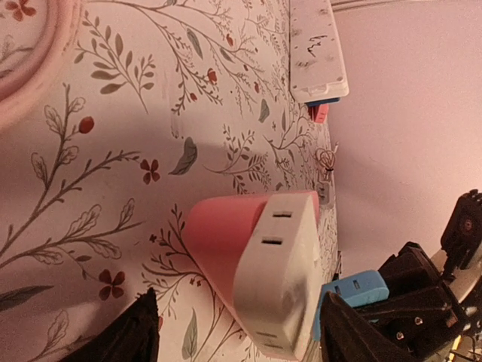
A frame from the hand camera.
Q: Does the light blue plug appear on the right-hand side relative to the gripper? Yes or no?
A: yes
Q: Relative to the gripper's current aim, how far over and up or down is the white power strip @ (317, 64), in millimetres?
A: 108 millimetres to the right, then 91 millimetres up
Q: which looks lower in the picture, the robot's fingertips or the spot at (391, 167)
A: the robot's fingertips
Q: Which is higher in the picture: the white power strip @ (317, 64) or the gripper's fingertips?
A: the white power strip @ (317, 64)
